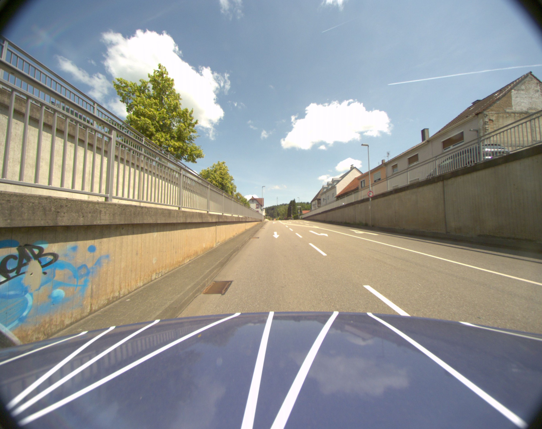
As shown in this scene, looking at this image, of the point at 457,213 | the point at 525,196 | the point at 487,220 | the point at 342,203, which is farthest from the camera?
the point at 342,203

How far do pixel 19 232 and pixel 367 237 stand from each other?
14577mm

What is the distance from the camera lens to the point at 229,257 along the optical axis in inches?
284

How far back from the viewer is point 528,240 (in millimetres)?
7410

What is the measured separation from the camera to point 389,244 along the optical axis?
1012 cm

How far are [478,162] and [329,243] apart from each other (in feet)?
26.5

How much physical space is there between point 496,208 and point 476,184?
146 centimetres

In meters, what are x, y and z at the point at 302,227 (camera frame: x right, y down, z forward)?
(4.04, 1.44, 25.09)

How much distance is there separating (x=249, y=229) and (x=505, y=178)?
18.0 metres

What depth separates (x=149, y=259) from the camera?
409 cm

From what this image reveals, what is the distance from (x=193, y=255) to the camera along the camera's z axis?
6347 millimetres

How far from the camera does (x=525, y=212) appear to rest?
24.6 ft

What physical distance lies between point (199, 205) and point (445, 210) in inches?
522

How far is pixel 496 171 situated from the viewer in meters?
8.44

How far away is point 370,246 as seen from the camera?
9829 mm

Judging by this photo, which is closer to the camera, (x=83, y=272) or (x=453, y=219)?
(x=83, y=272)

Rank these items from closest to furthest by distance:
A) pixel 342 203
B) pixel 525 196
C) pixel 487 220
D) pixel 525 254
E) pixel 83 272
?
pixel 83 272 → pixel 525 254 → pixel 525 196 → pixel 487 220 → pixel 342 203

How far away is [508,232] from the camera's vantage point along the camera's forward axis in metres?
8.05

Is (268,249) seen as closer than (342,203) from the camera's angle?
Yes

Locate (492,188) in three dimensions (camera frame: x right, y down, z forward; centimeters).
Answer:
(997, -126, 859)

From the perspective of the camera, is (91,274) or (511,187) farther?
(511,187)

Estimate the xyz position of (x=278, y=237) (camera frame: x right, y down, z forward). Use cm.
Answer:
(51, 163, 1460)

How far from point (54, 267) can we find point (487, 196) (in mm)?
14277
